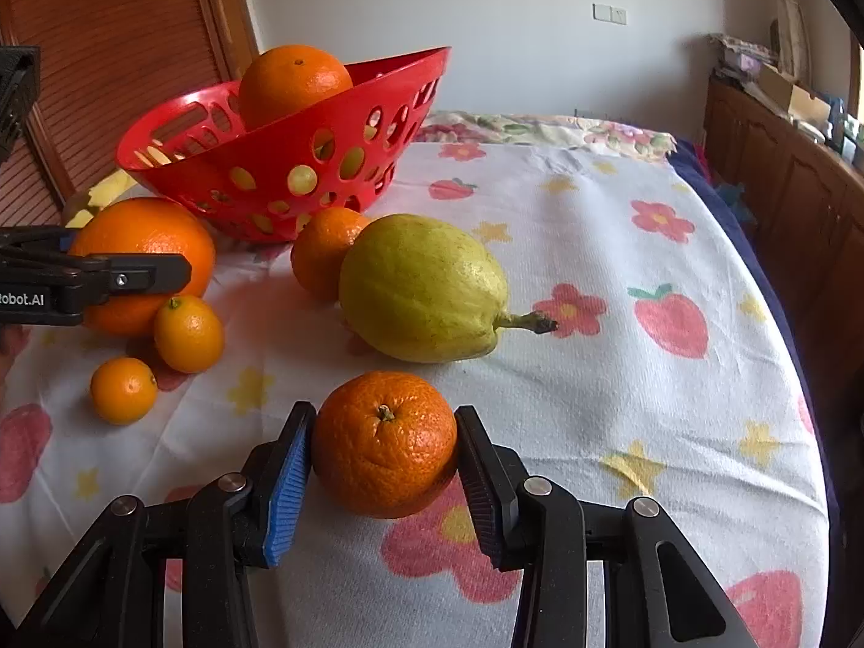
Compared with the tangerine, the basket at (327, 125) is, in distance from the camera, farther.
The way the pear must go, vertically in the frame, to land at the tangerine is down.
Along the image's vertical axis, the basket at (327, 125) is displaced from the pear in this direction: up.
